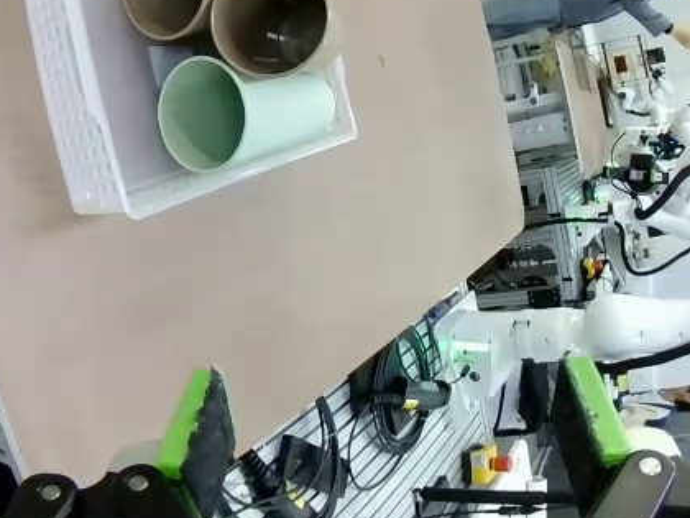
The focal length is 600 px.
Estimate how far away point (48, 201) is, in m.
0.35
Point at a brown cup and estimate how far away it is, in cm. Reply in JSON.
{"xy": [271, 20], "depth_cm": 43.7}
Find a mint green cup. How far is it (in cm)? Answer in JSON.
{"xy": [220, 119], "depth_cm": 44.8}
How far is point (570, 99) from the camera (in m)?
2.20
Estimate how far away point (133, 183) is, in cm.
41.5
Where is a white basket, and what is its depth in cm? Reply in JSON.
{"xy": [92, 140], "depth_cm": 34.2}
